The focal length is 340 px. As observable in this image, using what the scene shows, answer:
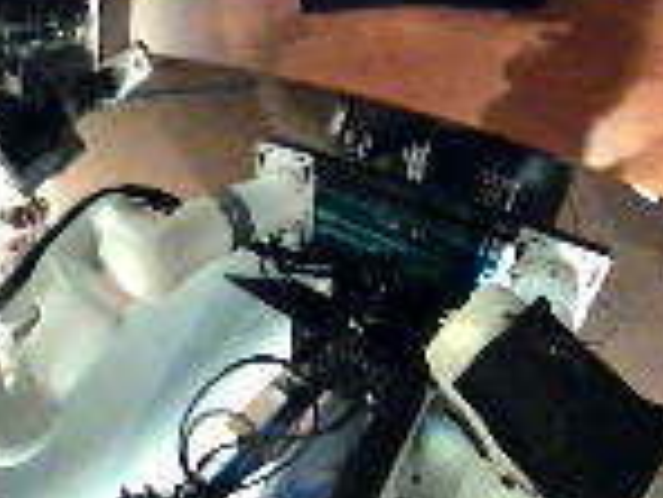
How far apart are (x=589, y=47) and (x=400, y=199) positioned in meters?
0.322

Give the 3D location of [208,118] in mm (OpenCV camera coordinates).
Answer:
(-698, -695, 1761)

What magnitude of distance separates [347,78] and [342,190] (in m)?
0.189

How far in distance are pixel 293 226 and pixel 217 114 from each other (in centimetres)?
137.3

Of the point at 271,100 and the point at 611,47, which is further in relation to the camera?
the point at 271,100

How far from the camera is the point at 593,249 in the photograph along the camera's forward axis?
35.6cm

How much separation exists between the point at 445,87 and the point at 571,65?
0.459ft

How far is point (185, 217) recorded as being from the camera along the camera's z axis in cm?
44.5

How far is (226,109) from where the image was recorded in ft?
5.407

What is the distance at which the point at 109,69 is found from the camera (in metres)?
0.205

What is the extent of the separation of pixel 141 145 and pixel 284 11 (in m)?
2.423

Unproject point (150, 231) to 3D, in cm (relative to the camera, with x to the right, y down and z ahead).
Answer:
(-22.9, -1.8, 40.8)

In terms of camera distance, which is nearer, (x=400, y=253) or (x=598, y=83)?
(x=598, y=83)

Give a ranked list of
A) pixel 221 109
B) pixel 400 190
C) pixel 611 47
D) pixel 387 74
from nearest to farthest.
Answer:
pixel 611 47
pixel 387 74
pixel 400 190
pixel 221 109

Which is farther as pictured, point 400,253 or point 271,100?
point 271,100

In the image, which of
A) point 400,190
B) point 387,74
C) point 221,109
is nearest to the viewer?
point 387,74

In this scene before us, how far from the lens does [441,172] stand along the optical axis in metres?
0.803

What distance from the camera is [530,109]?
295mm

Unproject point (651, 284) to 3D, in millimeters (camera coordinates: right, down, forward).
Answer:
(1087, 159, 848)

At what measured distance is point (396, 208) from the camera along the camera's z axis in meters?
0.503

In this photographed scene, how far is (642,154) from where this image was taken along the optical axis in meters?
0.242

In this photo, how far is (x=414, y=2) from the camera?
0.304 meters

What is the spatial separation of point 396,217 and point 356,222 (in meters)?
0.075
